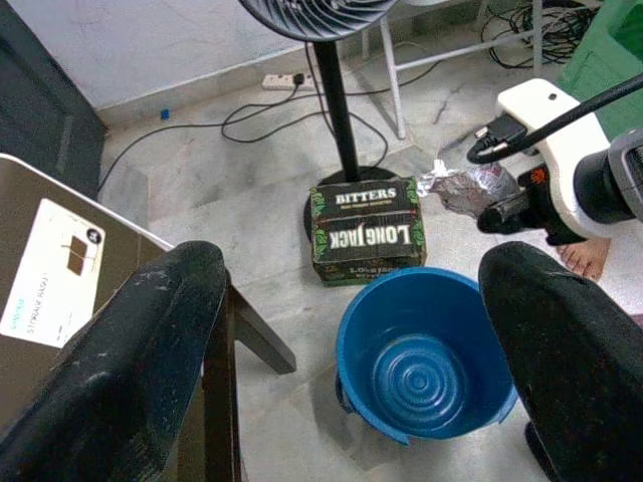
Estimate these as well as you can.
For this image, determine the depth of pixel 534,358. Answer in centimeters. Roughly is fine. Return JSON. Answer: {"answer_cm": 8}
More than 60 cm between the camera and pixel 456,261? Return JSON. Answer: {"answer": true}
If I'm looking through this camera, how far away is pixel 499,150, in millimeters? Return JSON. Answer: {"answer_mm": 255}
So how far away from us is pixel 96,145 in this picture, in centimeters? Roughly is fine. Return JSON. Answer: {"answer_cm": 121}
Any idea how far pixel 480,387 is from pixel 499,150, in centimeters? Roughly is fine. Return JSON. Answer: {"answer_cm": 57}
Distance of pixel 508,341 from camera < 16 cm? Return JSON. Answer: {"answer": true}
